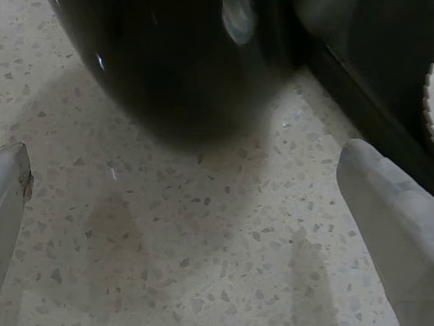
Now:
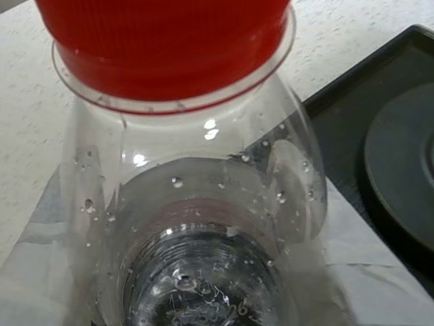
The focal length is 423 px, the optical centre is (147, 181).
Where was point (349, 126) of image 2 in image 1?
out of view
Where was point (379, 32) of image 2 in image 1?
out of view
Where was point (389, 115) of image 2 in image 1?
out of view
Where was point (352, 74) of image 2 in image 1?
out of view
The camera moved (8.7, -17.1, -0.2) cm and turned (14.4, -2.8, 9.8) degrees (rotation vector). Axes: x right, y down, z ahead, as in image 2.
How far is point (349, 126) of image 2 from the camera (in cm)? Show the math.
In image 1: out of view, so can't triangulate
Depth by eye ≈ 28.8 cm
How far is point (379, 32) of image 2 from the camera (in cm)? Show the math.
In image 1: out of view, so can't triangulate
Depth by eye ≈ 35.0 cm
